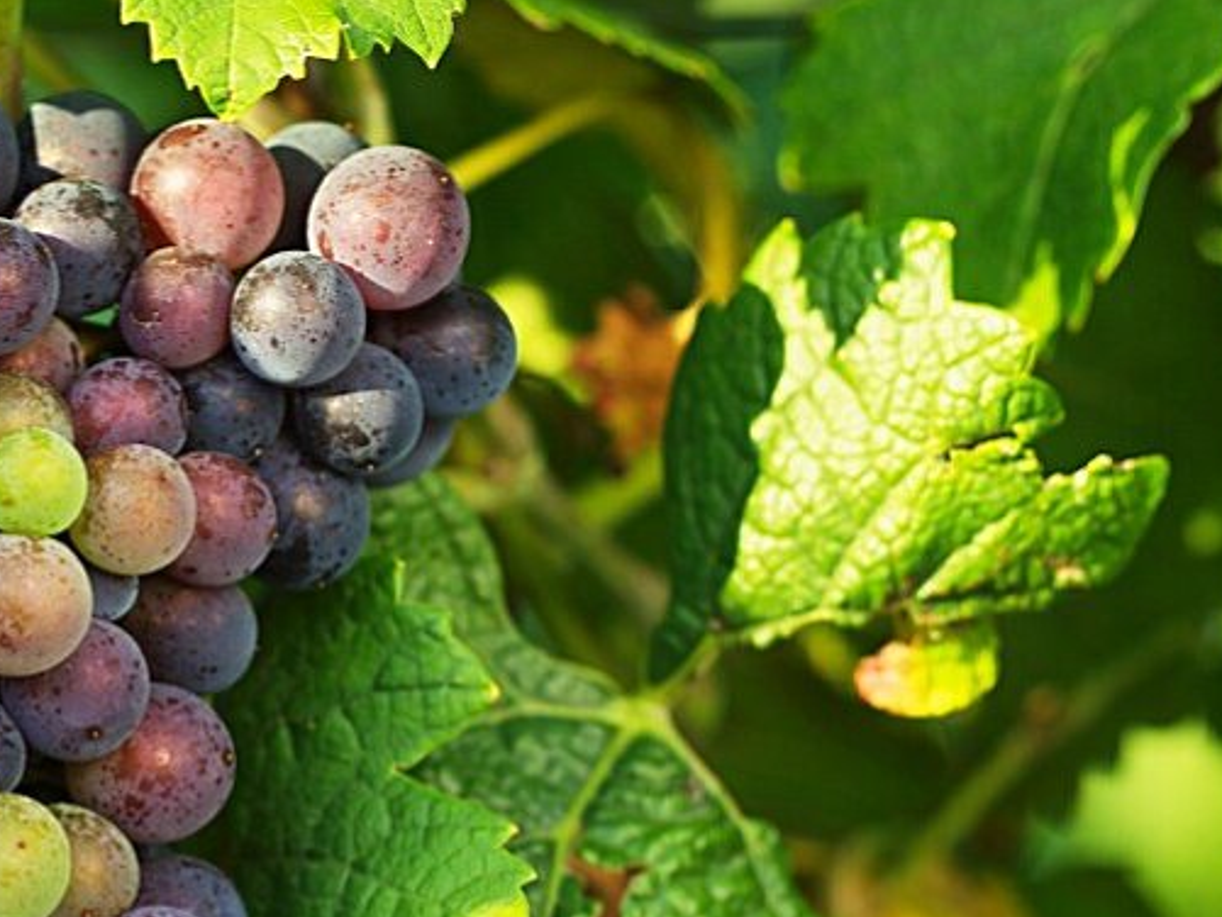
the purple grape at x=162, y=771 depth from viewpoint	421 mm.
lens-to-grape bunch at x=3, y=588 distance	407 mm.
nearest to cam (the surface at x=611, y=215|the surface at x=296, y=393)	The surface at x=296, y=393.
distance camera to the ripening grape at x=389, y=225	425 mm.
